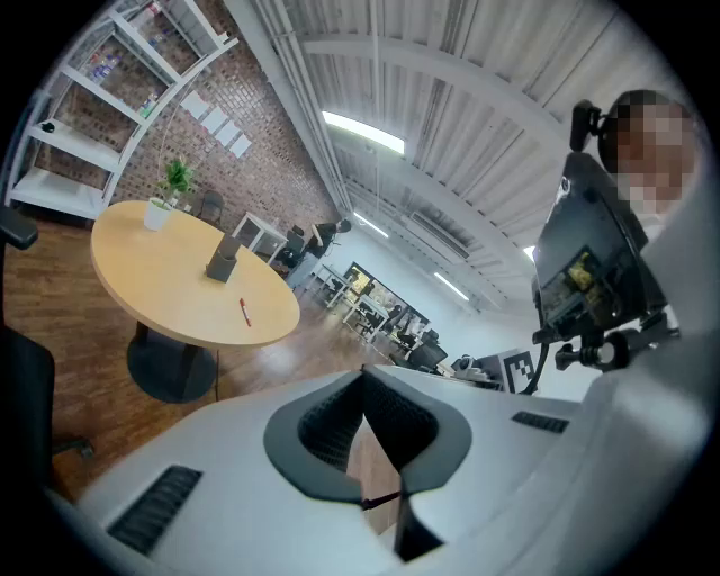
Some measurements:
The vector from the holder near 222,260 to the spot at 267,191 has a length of 2.62 m.
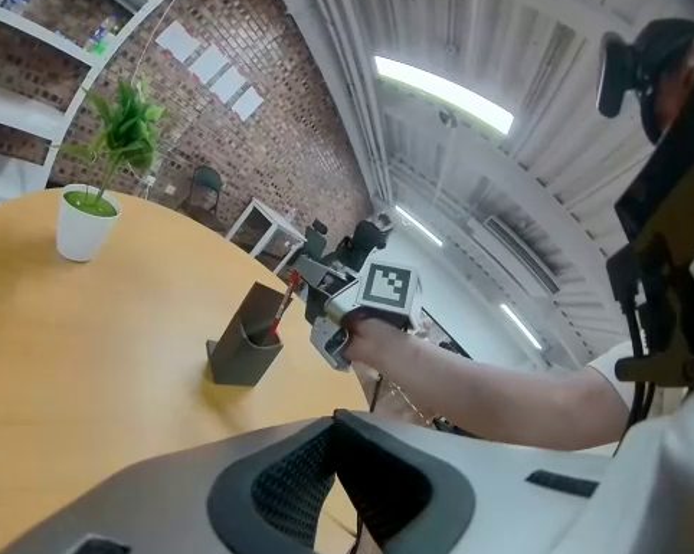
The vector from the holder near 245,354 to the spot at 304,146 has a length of 2.78 m.
